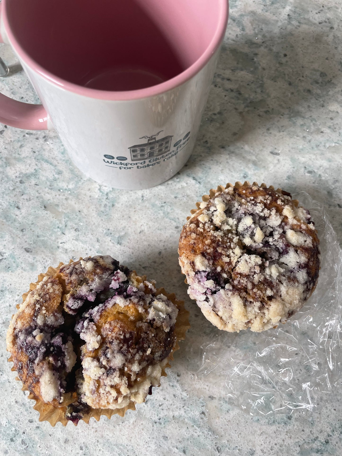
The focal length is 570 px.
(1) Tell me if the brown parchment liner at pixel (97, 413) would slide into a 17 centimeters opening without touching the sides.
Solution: Yes
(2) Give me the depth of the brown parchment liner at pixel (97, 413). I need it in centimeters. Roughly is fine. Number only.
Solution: 30
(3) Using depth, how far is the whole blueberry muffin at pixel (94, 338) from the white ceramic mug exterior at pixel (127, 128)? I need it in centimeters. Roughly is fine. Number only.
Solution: 11
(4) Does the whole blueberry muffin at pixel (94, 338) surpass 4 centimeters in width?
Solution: Yes
